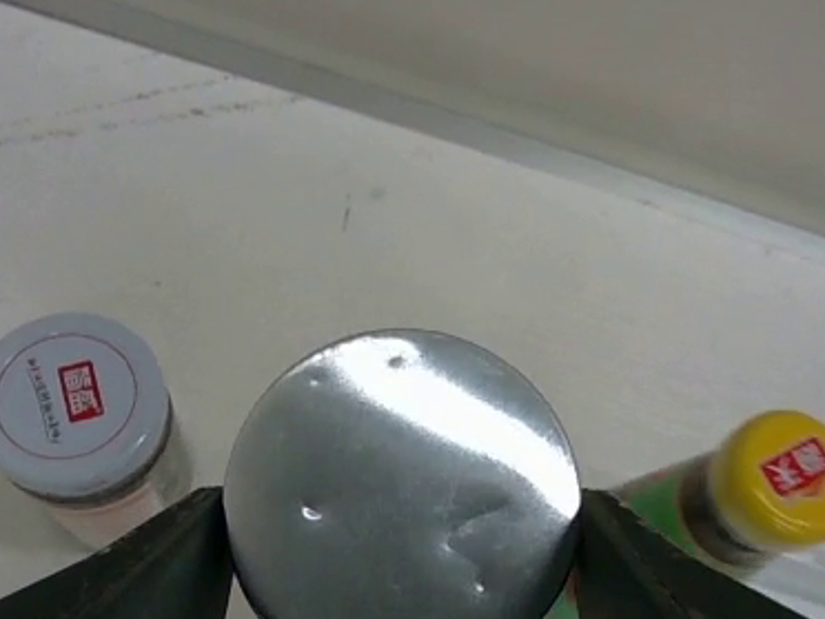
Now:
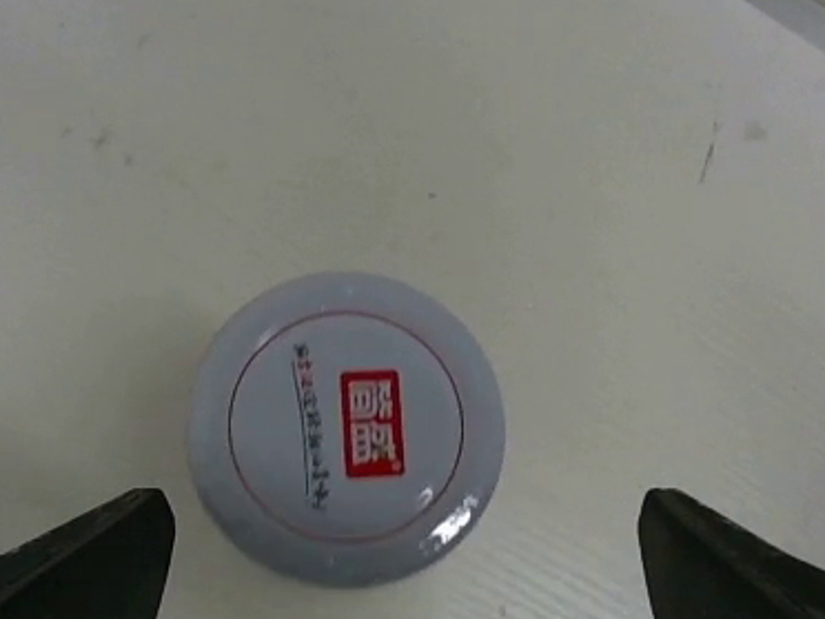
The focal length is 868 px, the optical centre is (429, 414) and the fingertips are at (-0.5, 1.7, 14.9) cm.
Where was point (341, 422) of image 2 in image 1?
[62, 394]
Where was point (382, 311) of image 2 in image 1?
[79, 331]
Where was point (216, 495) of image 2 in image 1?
out of view
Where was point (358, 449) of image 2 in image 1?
[74, 406]
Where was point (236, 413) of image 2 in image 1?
out of view
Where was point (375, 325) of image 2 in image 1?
[75, 339]
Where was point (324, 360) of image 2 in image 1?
[47, 363]
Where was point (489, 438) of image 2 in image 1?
[156, 391]
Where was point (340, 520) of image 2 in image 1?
[69, 445]
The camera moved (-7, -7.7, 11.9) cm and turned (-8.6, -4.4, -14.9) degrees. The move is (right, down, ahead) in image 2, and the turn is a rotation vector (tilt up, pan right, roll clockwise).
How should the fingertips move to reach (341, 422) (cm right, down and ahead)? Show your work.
Match in image 1: (62, 394)
Lens distortion: small
With the camera's turn undone = (62, 394) rotated by (8.6, 4.4, 14.9) degrees = (164, 181)
Disparity in y = 181 − 422 = -241 px
Pixels from centre = 181 − 414 = -233 px
Depth = (focal length × move down − pixels from centre × move ahead) / disparity = (868 × (-7.7) − (-233) × 11.9) / (-241) = (-6683.6 − (-2772.7)) / (-241) = -3910.9 / (-241) = 16.2 cm
Right of the camera = (x − centre x) × depth / focal length = (341 − 429) × 16.2 / 868 = -1.6 cm
Down from the camera = (y − centre y) × depth / focal length = (422 − 414) × 16.2 / 868 = 0.1 cm
Offset = (right, down, depth) − fingertips = (-1.6, 0.1, 16.2) − (-0.5, 1.7, 14.9) = (-1.1, -1.6, 1.3) cm
Is that point where the fingertips would close? no
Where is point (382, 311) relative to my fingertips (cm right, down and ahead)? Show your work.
Match in image 1: (79, 331)
Lens distortion: small
With the camera's turn undone = (79, 331) rotated by (8.6, 4.4, 14.9) degrees = (193, 122)
Disparity in x = 193 − 382 = -189 px
Pixels from centre = 193 − 429 = -236 px
Depth = (focal length × move right − pixels from centre × move ahead) / disparity = (868 × (-7) − (-236) × 11.9) / (-189) = (-6076 − (-2808.4)) / (-189) = -3267.6 / (-189) = 17.3 cm
Right of the camera = (x − centre x) × depth / focal length = (382 − 429) × 17.3 / 868 = -0.9 cm
Down from the camera = (y − centre y) × depth / focal length = (311 − 414) × 17.3 / 868 = -2.1 cm
Offset = (right, down, depth) − fingertips = (-0.9, -2.1, 17.3) − (-0.5, 1.7, 14.9) = (-0.4, -3.8, 2.4) cm
Is that point where the fingertips would close? no
